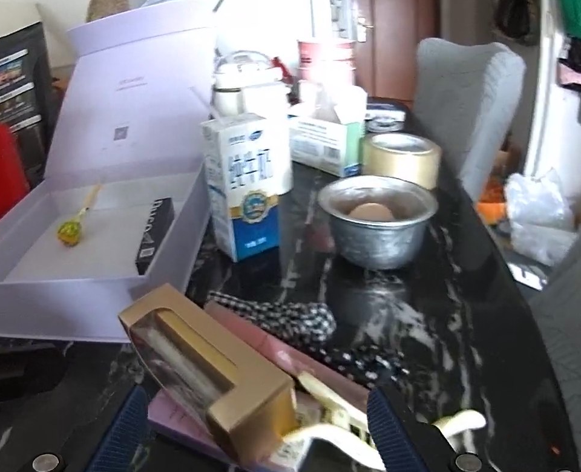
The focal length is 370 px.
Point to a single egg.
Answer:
(371, 212)

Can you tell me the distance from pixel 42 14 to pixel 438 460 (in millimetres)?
927

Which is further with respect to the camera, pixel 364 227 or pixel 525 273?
pixel 525 273

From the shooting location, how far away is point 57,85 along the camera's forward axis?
582mm

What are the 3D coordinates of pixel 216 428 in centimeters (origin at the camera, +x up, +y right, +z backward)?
(-7.8, -3.0, -13.6)

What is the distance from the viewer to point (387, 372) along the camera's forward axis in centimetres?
19.5

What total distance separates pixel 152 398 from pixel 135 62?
449 millimetres

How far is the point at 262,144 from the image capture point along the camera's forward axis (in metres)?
0.291

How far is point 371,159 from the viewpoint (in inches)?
17.92

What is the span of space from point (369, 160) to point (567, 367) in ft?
1.145

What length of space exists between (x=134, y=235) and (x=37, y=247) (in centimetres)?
12.9

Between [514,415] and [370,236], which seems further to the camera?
[370,236]

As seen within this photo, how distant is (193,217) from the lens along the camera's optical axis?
33.1 cm

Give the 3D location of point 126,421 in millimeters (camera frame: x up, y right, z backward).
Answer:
(-49, -44, -85)

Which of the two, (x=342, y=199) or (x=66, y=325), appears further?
(x=342, y=199)

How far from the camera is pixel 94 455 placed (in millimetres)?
65

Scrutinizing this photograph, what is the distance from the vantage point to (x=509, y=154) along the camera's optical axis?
186.9cm

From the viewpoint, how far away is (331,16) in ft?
3.034
